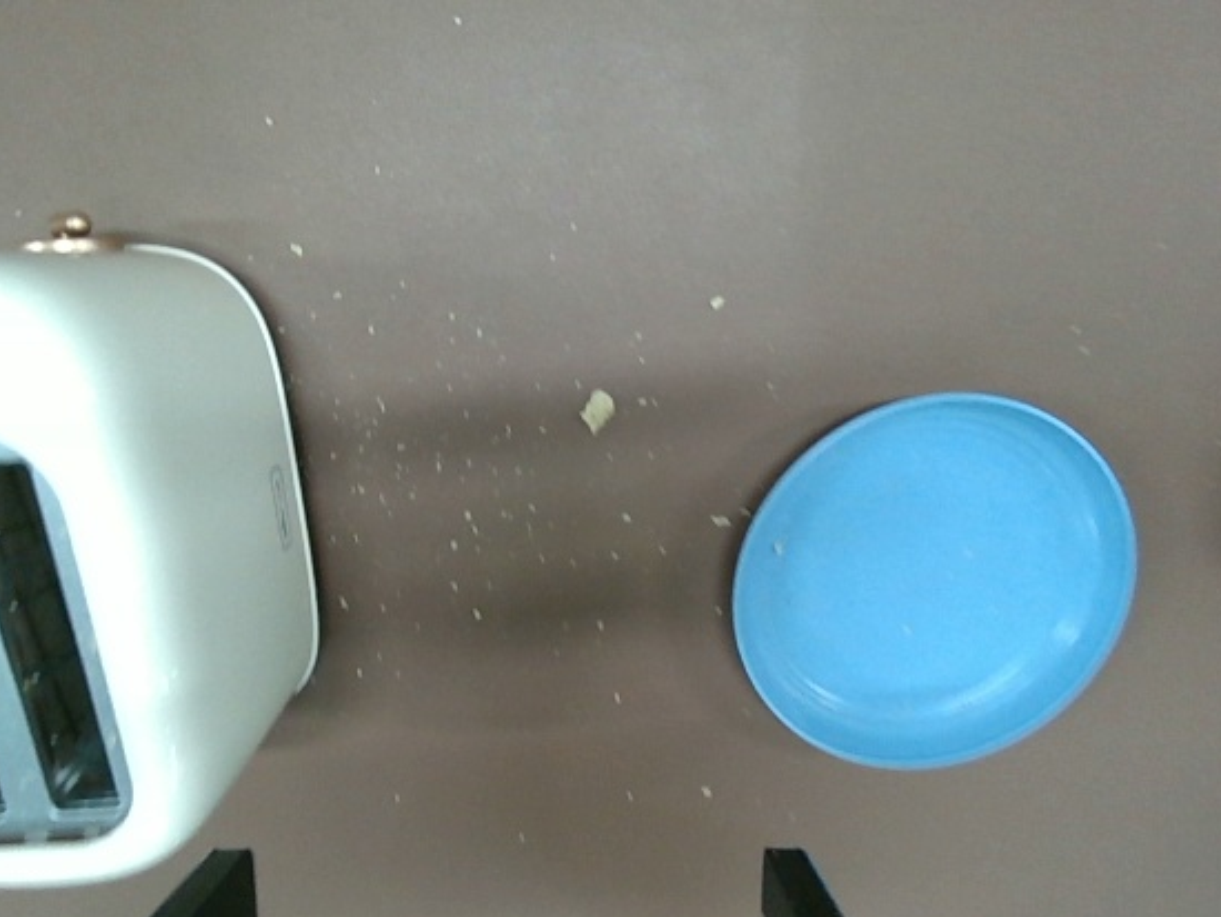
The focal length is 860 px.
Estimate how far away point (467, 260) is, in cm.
39.8
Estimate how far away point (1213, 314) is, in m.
0.405
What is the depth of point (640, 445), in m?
0.426
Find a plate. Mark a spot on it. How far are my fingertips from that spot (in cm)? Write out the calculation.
Where the fingertips would meet: at (512, 867), depth: about 16.4 cm
Plate: at (931, 598), depth: about 44.7 cm
Ahead = object depth - fingertip depth = 44.7 - 16.4 = 28.3 cm
Right of the fingertips: about 20.0 cm
Down from the fingertips: about -3.3 cm
Straight-line distance = sqrt(ahead^2 + right^2 + down^2) = sqrt(28.3^2 + 20.0^2 + (-3.3)^2) = 34.8 cm
